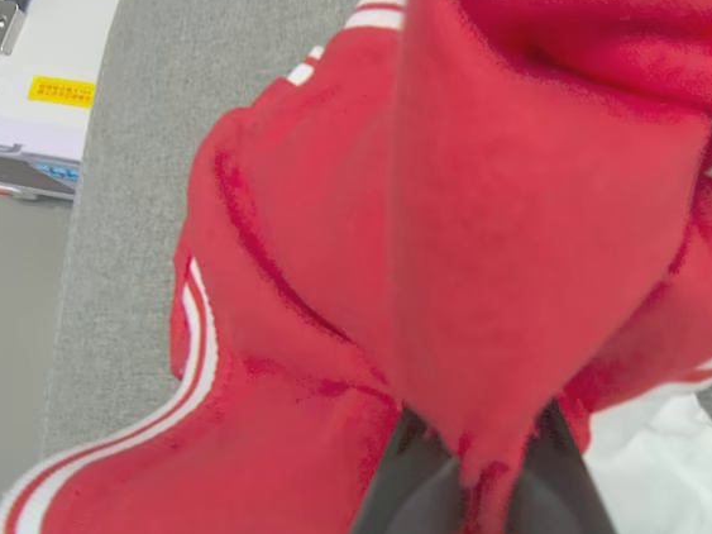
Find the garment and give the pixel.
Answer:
(534,200)

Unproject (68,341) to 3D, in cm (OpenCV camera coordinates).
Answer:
(-10.4, 2.8, 24.2)

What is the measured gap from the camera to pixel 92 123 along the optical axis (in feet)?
0.893

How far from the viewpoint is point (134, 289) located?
0.760 ft

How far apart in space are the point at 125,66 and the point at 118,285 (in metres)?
0.095

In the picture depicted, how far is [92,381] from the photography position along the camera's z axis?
0.229 meters

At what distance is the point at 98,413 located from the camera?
0.224 m

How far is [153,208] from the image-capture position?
23.9cm

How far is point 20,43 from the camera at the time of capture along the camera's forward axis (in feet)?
1.764

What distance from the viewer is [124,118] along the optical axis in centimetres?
26.2

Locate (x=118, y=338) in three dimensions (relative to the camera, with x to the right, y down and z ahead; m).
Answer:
(-0.082, 0.025, 0.229)

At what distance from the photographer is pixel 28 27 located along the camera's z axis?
54.0cm
